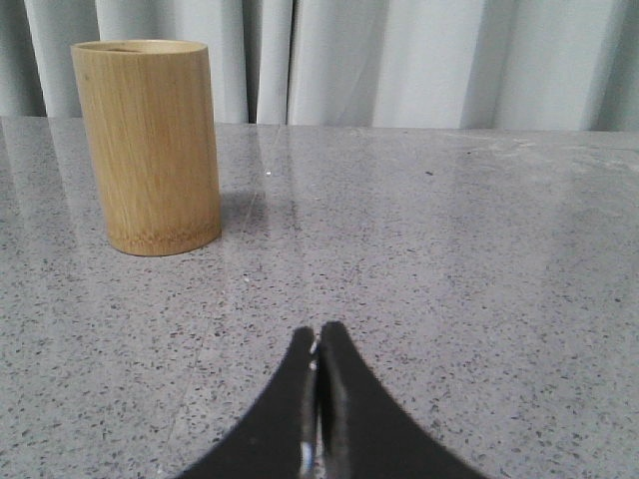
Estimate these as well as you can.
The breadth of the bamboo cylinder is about eight centimetres.
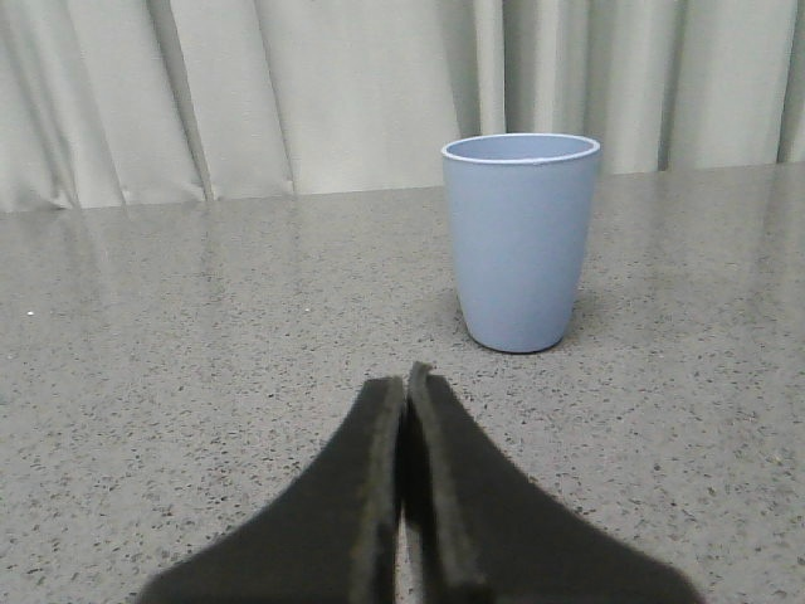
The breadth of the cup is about seven centimetres.
